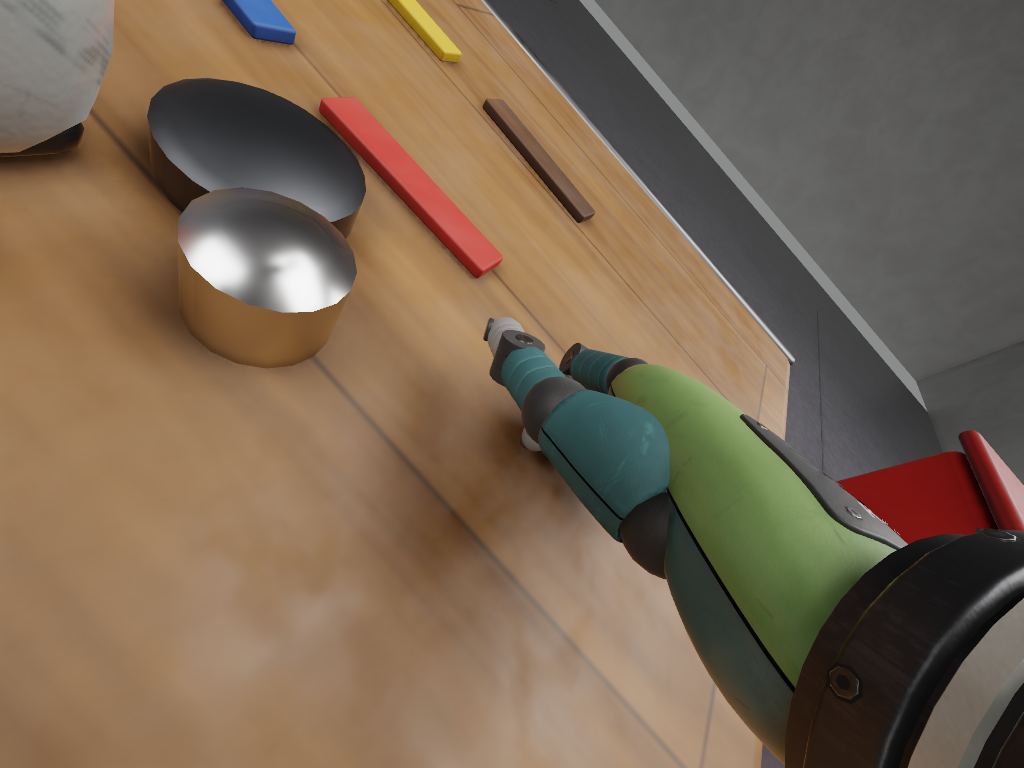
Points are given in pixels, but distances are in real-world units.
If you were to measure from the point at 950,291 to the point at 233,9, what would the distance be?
25.995 ft

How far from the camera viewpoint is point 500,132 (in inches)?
13.92

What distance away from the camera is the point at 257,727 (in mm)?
110

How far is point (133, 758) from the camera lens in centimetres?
9.7

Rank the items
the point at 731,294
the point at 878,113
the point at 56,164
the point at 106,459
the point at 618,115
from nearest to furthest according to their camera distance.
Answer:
the point at 106,459 → the point at 56,164 → the point at 731,294 → the point at 618,115 → the point at 878,113

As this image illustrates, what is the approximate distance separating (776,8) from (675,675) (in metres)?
7.396

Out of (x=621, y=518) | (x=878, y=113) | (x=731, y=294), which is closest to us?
(x=621, y=518)

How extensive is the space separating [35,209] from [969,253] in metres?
7.887

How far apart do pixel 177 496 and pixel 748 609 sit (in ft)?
0.484

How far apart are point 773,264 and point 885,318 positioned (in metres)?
2.912

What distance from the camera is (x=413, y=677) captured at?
0.443 feet

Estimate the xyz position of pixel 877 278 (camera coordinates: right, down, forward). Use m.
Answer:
(5.051, -1.458, 5.759)

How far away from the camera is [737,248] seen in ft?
12.970

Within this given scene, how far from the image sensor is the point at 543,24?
12.472 feet

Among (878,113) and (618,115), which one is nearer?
(618,115)

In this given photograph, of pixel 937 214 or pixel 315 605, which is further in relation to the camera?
pixel 937 214

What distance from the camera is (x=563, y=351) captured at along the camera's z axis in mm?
261

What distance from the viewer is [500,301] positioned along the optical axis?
0.249m

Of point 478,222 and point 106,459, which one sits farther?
point 478,222

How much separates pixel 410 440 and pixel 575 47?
16.879ft

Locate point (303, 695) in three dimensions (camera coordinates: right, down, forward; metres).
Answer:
(-0.059, 0.088, 0.118)

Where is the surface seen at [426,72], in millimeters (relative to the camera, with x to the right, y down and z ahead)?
(-68, -247, 330)

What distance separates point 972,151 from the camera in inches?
188.17
